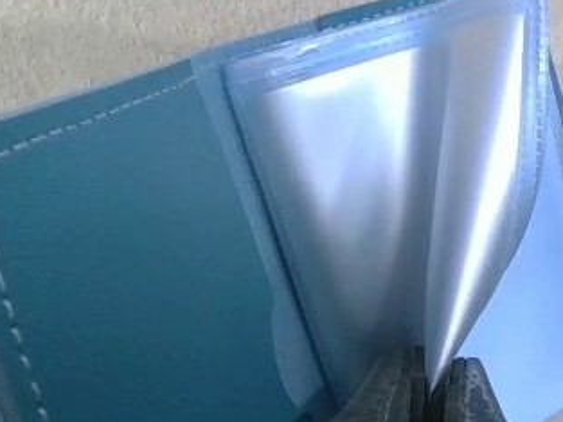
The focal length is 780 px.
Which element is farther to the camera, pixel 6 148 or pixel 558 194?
pixel 558 194

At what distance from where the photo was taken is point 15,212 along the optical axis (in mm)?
113

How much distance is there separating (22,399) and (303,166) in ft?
0.173

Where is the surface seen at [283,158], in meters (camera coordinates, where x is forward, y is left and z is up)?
(0.130, -0.001, 0.008)

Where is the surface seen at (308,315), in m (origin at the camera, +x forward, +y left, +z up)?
(0.131, -0.005, -0.017)

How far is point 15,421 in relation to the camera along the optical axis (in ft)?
0.372

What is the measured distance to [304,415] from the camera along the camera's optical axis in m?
0.130

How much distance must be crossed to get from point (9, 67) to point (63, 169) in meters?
0.027

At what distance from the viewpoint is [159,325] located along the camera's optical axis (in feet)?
0.396

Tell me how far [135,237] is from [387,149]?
0.044m

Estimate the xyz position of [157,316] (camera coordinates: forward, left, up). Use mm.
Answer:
(120, 17, -16)

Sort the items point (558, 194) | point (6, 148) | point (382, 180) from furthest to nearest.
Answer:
1. point (558, 194)
2. point (382, 180)
3. point (6, 148)

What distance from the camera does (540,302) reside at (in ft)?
0.524

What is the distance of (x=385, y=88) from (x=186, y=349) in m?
0.055

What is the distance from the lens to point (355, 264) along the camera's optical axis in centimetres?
13.3

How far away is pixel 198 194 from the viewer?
12.4cm

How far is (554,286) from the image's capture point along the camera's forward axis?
6.34 inches

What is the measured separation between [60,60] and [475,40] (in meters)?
0.071

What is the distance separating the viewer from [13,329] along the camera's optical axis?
11.3cm

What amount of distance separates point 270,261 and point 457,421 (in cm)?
4.3

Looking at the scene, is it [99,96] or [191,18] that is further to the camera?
[191,18]

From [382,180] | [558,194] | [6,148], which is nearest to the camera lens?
[6,148]

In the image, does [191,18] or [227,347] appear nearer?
[227,347]
